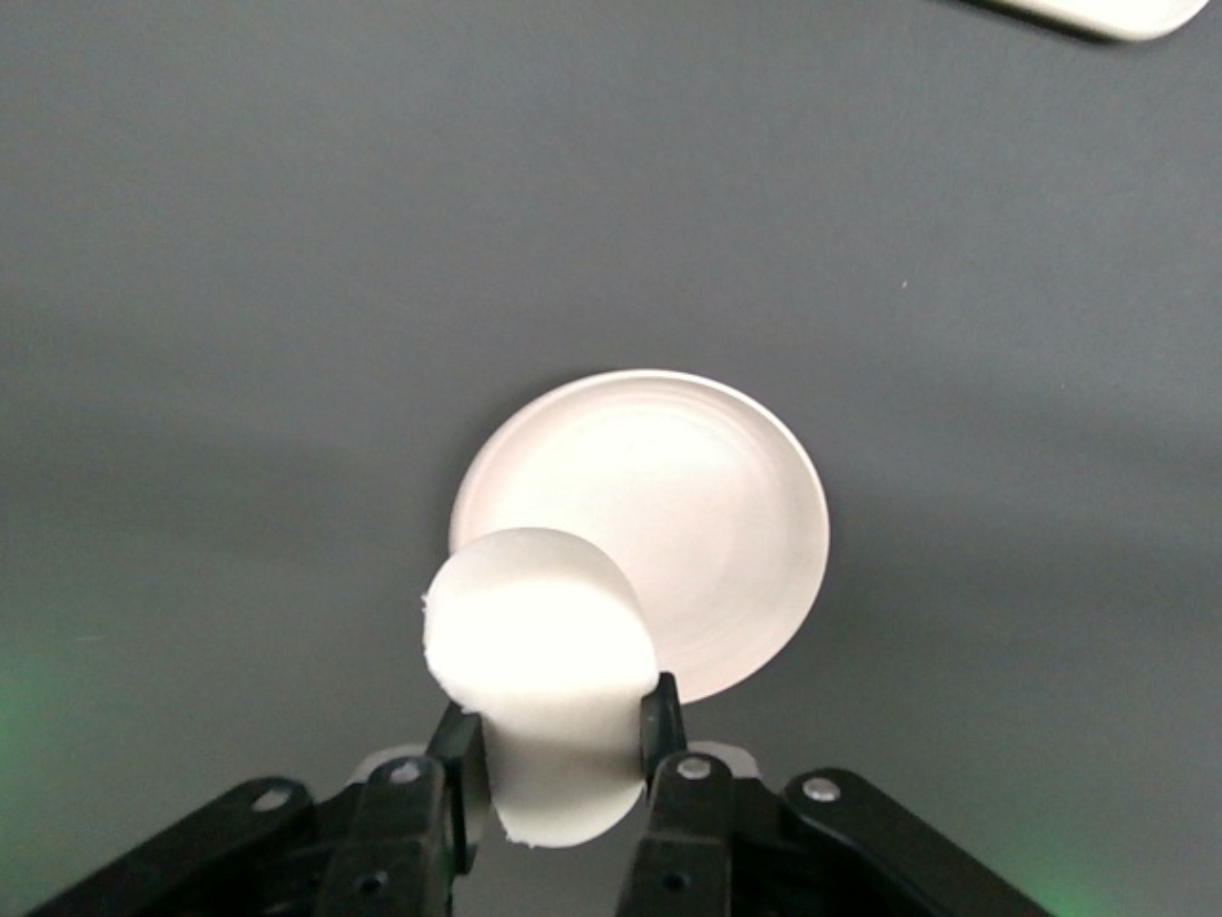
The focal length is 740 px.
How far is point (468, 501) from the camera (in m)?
0.38
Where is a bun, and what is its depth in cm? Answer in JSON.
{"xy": [543, 669], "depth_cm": 14.1}
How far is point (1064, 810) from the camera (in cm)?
48.9
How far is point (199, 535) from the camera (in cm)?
40.9
